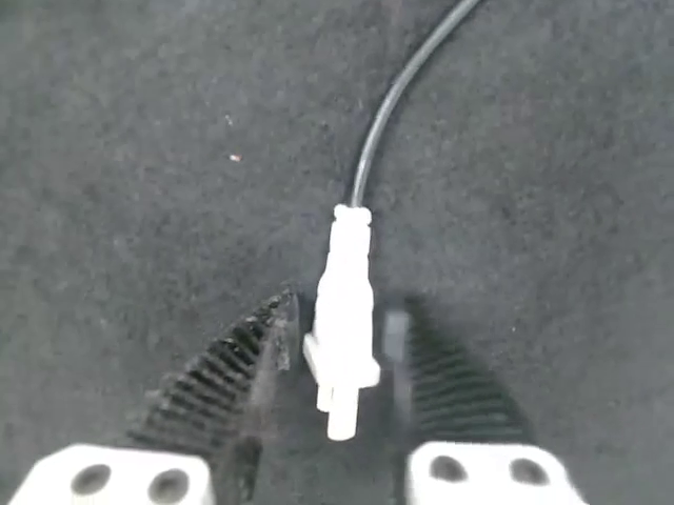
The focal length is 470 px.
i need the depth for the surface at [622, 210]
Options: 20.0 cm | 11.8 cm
11.8 cm
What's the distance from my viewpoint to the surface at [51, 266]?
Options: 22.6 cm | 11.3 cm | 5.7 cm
11.3 cm
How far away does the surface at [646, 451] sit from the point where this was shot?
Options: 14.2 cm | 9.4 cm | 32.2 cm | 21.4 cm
14.2 cm
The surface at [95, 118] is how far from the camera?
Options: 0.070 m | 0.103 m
0.103 m
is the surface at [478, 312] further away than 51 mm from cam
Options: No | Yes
Yes
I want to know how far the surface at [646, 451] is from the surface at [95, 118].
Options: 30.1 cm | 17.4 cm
17.4 cm
